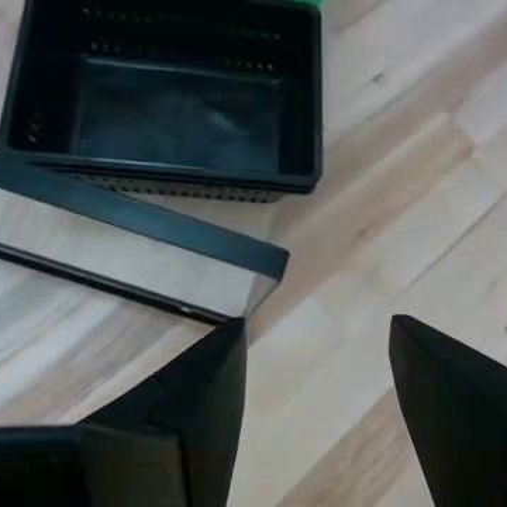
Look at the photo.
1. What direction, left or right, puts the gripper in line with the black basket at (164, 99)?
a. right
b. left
b
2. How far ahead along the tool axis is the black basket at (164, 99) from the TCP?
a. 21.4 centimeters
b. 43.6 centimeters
a
